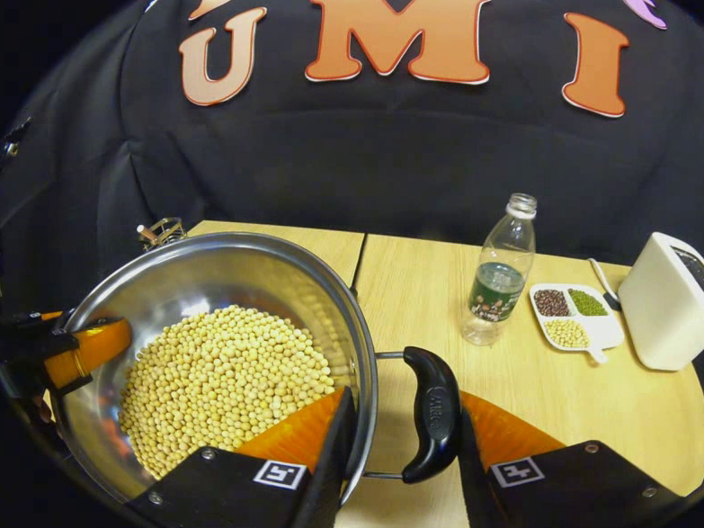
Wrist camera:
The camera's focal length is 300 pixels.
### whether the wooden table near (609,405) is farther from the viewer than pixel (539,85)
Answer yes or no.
no

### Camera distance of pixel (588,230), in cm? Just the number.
52

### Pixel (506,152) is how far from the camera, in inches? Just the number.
19

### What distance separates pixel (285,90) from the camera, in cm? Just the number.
49

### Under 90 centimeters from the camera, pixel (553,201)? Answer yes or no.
yes

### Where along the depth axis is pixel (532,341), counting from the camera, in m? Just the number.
0.34

